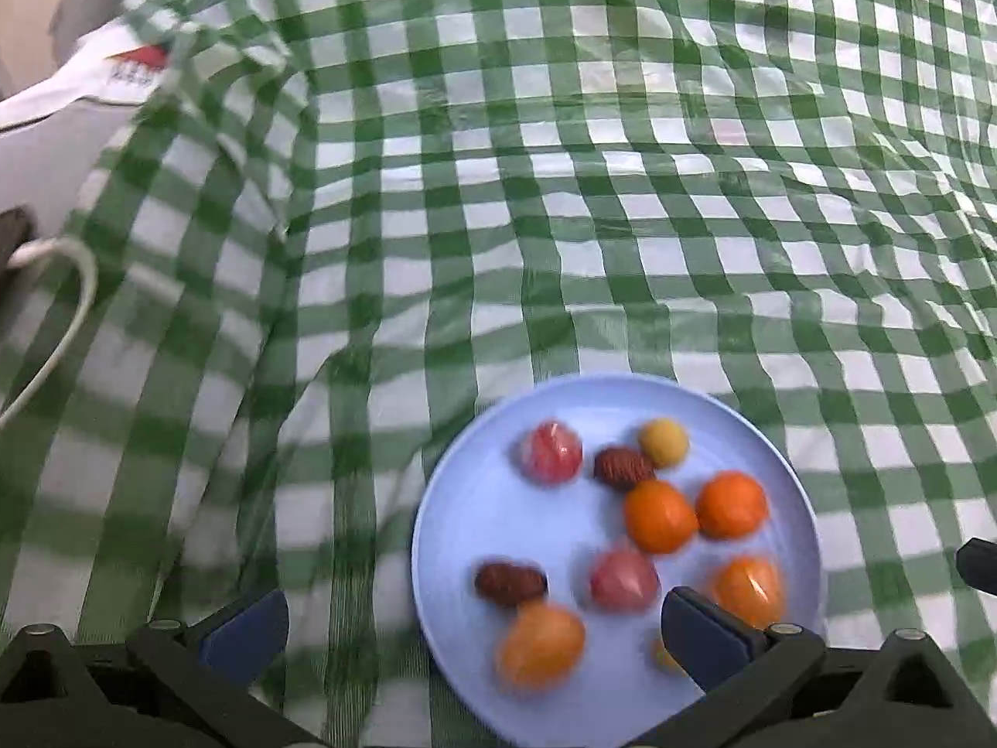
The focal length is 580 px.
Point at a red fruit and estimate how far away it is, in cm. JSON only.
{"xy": [554, 446], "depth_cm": 28.1}
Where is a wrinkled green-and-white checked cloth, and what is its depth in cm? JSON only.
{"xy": [798, 177], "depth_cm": 42.1}
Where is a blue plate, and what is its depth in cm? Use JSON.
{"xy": [480, 509], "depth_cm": 28.1}
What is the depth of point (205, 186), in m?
0.312
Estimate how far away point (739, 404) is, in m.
0.315
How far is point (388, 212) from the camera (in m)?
0.410
